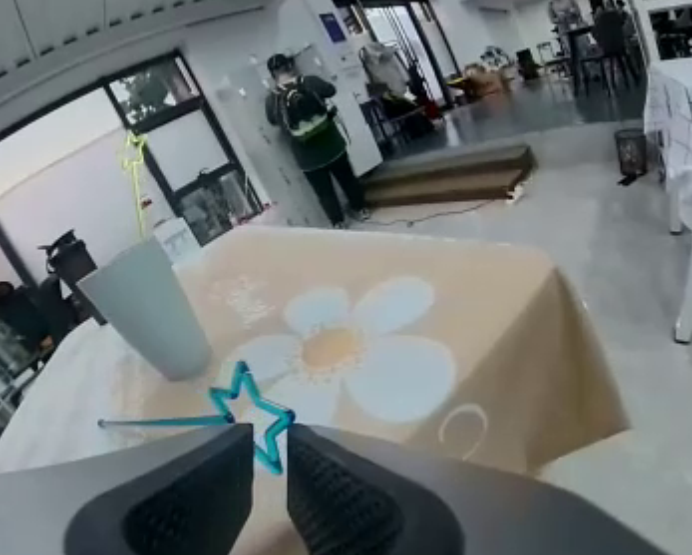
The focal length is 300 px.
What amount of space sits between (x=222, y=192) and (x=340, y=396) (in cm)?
347.4

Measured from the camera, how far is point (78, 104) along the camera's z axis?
6.523 ft

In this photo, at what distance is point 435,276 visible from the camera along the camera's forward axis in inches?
9.69

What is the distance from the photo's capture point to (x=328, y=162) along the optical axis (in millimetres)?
2586

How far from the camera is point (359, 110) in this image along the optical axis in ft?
10.659

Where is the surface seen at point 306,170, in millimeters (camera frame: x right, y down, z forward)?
(-336, -967, 2635)

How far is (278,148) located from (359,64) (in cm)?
220.5

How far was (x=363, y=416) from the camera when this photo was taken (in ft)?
0.530

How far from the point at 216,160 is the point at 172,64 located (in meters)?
1.224

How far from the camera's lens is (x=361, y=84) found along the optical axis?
3.828 metres

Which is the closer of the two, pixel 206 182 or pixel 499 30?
pixel 206 182

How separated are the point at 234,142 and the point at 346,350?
3429mm

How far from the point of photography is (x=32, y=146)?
69.83 inches

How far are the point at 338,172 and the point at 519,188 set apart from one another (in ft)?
4.961

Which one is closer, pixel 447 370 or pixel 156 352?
pixel 447 370

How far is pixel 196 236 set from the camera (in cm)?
306.8

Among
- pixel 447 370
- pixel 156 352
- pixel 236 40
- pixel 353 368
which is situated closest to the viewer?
pixel 447 370

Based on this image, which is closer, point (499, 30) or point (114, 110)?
point (114, 110)

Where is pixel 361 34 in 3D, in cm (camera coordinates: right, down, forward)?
(41.9, -369.0, 398.2)

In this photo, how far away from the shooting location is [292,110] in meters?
2.315

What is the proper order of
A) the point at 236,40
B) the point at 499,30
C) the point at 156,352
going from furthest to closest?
1. the point at 499,30
2. the point at 236,40
3. the point at 156,352

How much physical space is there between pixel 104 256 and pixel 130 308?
10.347 ft

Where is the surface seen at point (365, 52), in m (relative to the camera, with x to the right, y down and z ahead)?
(0.422, -3.170, 3.795)
